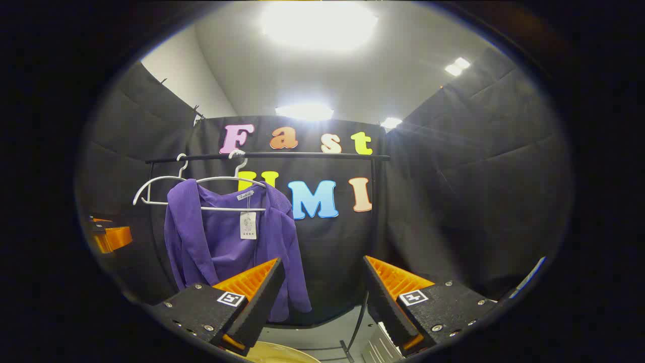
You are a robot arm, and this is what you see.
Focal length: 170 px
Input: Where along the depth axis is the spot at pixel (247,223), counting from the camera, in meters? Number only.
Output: 0.42
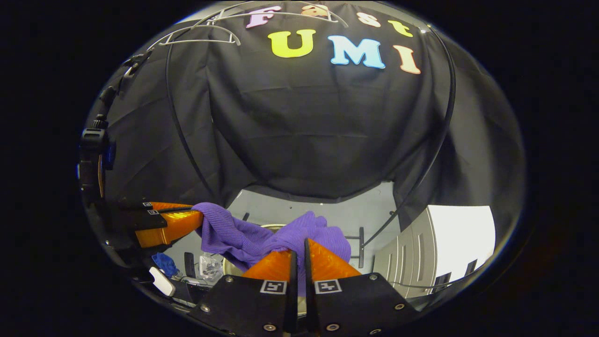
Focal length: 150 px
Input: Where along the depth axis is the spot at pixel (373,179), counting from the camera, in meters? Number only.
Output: 1.15
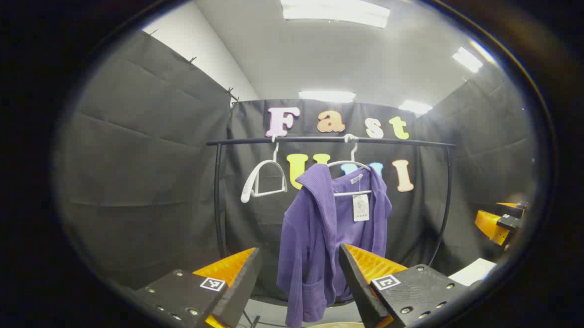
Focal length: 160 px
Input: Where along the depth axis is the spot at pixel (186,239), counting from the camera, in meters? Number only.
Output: 0.68
